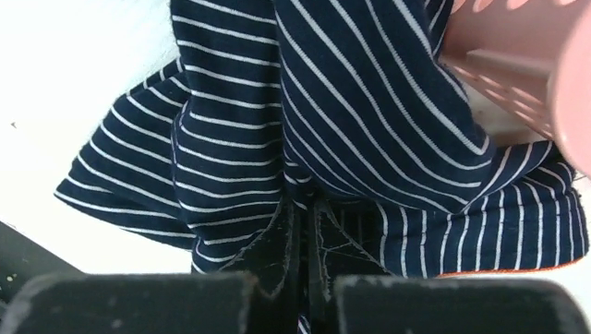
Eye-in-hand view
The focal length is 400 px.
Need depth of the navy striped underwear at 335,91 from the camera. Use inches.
4.6 in
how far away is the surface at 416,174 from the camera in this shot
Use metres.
0.125 m
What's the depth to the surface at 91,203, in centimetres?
14.3 cm
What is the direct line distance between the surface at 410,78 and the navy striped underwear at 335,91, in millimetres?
21 mm
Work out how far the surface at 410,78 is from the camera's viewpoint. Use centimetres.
11.0 cm
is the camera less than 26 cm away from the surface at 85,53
yep
